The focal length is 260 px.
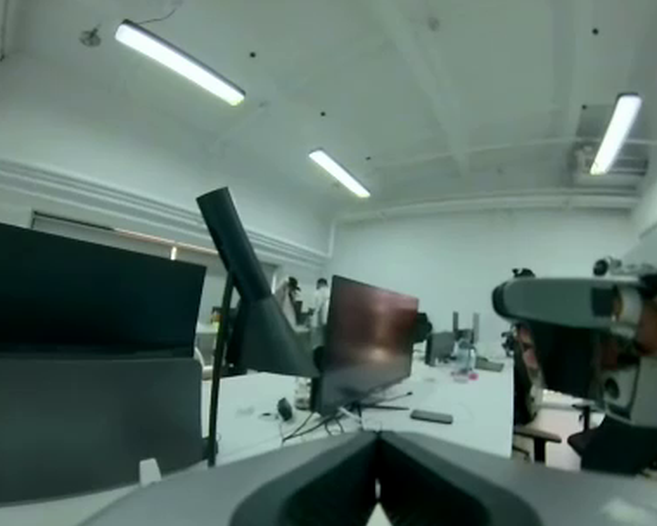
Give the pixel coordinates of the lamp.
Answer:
(236, 305)

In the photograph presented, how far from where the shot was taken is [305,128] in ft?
11.134

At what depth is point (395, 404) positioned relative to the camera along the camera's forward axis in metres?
0.965

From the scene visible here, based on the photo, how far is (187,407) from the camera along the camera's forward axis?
470mm

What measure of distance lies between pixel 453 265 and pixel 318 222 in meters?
2.537

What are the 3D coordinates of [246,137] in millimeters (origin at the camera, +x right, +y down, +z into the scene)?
(-1151, -1742, 3526)

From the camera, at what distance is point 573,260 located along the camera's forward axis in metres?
2.747

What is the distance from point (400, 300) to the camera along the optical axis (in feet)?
3.295

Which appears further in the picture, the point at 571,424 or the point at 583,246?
the point at 583,246

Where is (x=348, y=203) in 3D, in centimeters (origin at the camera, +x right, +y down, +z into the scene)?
(36.7, -115.8, 504.9)

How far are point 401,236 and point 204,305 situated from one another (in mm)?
3269

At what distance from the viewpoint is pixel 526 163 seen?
315.5cm

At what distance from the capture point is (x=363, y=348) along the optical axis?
790mm

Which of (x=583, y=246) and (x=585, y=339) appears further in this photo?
(x=583, y=246)

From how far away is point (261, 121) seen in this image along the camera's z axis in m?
3.262

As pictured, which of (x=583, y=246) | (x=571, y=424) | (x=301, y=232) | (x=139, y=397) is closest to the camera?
(x=139, y=397)

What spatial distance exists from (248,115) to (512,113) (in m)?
3.158

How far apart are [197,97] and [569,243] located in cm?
519.6
